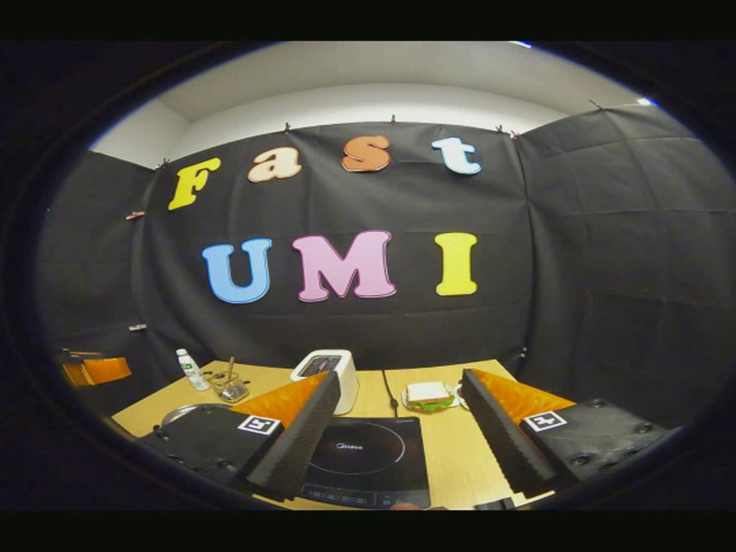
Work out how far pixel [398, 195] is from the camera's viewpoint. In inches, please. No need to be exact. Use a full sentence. Measured from the camera, pixel [398, 195] is 34 inches away.
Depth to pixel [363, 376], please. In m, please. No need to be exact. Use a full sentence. The distance from the camera to pixel [363, 376] is 0.74 meters.
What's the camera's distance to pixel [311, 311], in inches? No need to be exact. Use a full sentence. Along the camera's viewing axis, pixel [311, 311] is 36 inches out.
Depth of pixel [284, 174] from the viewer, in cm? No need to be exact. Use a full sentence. Pixel [284, 174] appears at a camera distance of 91 centimeters.
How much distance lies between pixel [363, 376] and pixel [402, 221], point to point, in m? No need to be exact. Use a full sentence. The segment joining pixel [363, 376] and pixel [402, 221] has a length of 0.66 meters.
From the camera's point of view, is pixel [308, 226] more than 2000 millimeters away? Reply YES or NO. NO.
